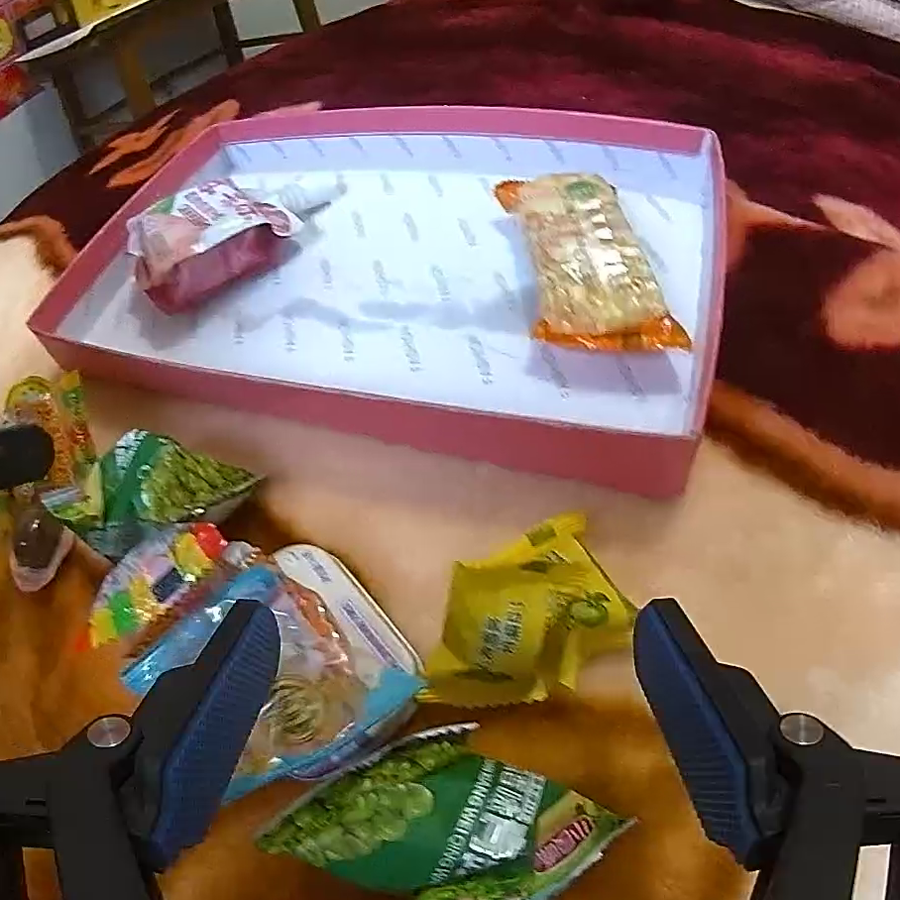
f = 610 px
Were the wrist camera rolled upside down about its lens axis, would the green pea packet at (449,824) show up to the right or left of the red-and-silver packet at (211,249)?
(A) right (B) left
(B)
Is a leftward sweep from the image centre the one that risks meeting the blue-edged bag at (310,675)?
(A) no (B) yes
(B)
Suppose someone stood far beyond both objects, looking straight back toward the camera. Which would be farther from them, the yellow packet at (528,625) or the red-and-silver packet at (211,249)?
(A) the red-and-silver packet (B) the yellow packet
(B)
Suppose the image is rotated 180 degrees. Which of the green pea packet at (449,824) or the yellow packet at (528,625) would end up nearer the top edge?
(A) the green pea packet (B) the yellow packet
(A)
If the image were flipped left-to-right, on which side of the red-and-silver packet at (211,249) would the orange-ended wafer bar be, right or left?
(A) left (B) right
(A)
First claim: the yellow packet at (528,625) is closer to the camera than the orange-ended wafer bar. Second claim: the orange-ended wafer bar is closer to the camera than the yellow packet at (528,625). Which should be rejected, the second claim or the first claim?
(A) the first claim (B) the second claim
(B)
